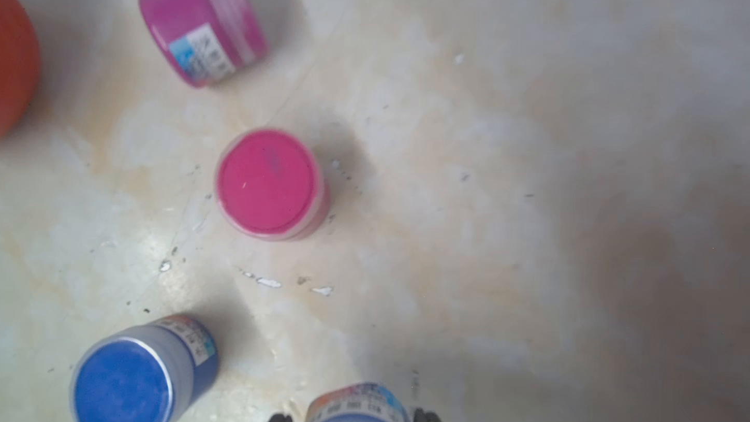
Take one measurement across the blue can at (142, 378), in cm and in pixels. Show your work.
Physical size ≈ 3.0 cm
Opposite edges: (109, 337), (176, 420)
Apparent size = √((176 - 109)² + (420 - 337)²) = 107 px
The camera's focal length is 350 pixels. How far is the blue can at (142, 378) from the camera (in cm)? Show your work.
Depth = focal length · physical size / apparent size = 350 · 3.0 / 107 = 9.8 cm
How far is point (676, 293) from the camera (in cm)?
13.1
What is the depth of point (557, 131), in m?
0.135
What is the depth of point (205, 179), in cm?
13.8
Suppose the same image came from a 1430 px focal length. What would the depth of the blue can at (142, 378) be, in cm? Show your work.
Depth = focal length · physical size / apparent size = 1430 · 3.0 / 107 = 40.1 cm
